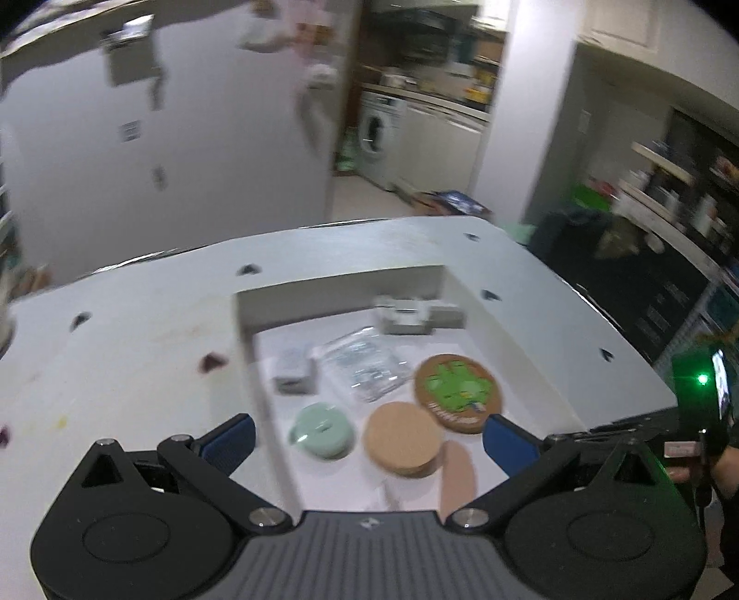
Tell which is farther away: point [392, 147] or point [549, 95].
point [392, 147]
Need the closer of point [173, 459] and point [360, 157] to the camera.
point [173, 459]
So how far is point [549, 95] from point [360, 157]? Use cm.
approximately 197.2cm
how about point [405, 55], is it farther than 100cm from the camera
yes
